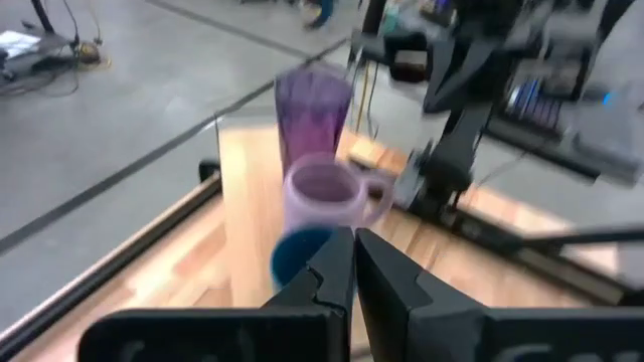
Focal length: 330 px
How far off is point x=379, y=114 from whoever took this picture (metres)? roughly 2.45 metres
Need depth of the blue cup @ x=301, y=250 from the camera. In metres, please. roughly 0.29 metres
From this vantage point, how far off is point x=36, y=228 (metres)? roughly 1.49 metres
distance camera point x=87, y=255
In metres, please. roughly 1.42 metres
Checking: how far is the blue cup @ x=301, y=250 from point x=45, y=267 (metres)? roughly 1.60 metres
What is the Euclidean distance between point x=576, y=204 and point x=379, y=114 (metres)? roughly 1.42 metres
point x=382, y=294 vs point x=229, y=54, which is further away point x=229, y=54
